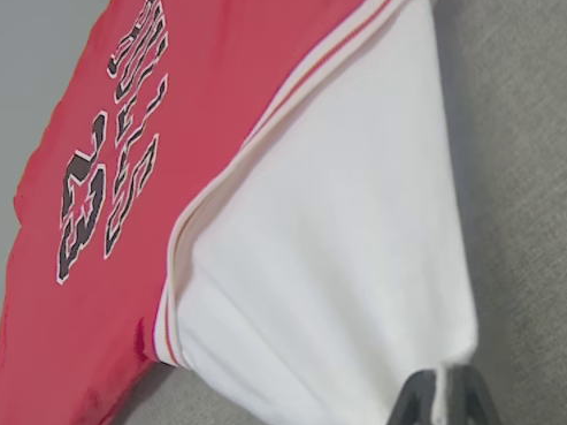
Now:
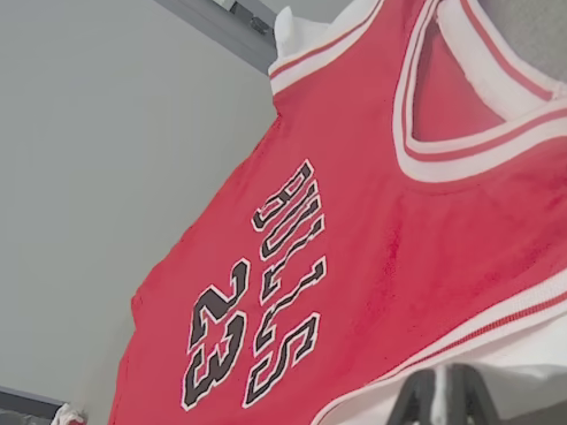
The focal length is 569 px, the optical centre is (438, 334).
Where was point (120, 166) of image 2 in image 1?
out of view
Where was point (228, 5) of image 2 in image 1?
out of view
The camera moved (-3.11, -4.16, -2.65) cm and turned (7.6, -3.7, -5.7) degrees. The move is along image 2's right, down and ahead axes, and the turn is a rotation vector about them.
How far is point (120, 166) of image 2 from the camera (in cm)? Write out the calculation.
Match in image 1: out of view, so can't triangulate
Depth by eye ≈ 80.1 cm
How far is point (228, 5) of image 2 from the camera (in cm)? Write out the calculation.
Match in image 1: out of view, so can't triangulate
Depth by eye ≈ 66.3 cm
